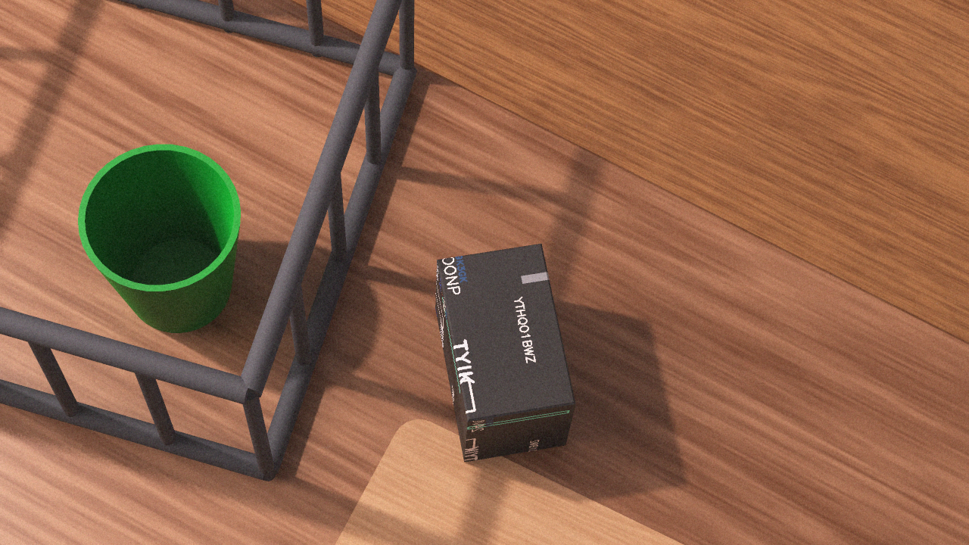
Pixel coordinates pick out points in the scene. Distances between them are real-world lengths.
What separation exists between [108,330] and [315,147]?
5.27 inches

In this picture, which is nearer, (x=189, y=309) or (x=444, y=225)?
(x=189, y=309)

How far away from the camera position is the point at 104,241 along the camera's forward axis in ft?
2.843

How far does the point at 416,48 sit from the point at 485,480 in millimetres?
963

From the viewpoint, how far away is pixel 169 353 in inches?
35.39

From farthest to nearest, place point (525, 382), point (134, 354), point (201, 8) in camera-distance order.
1. point (201, 8)
2. point (525, 382)
3. point (134, 354)

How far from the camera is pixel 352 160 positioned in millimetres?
940

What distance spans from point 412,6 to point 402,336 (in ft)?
0.504

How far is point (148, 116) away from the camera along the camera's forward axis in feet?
3.102

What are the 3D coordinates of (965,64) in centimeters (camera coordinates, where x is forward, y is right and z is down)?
(180.6, 44.9, -19.4)

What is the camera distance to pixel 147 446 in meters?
0.881

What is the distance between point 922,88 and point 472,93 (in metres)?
0.937

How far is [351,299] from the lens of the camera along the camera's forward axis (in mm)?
912

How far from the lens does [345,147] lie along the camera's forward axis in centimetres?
81.4

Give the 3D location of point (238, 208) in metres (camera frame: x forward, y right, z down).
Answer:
(0.843, -0.107, -0.028)

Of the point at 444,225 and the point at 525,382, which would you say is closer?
the point at 525,382

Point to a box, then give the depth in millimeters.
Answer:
[503,352], 839 millimeters

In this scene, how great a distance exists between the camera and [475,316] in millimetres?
845
